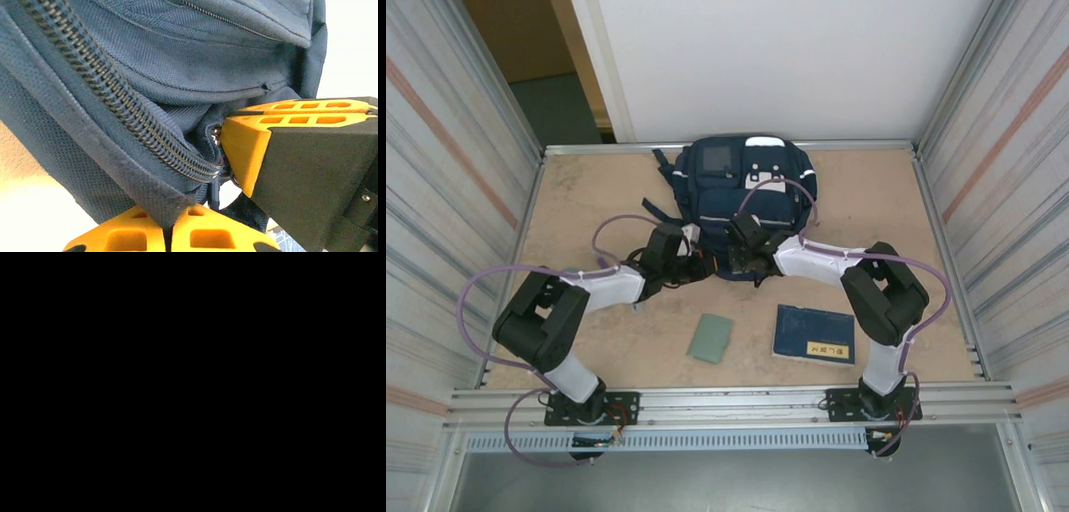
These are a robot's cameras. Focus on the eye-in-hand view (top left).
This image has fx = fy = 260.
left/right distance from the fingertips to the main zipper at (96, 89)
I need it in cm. That's 1.8 cm to the left.
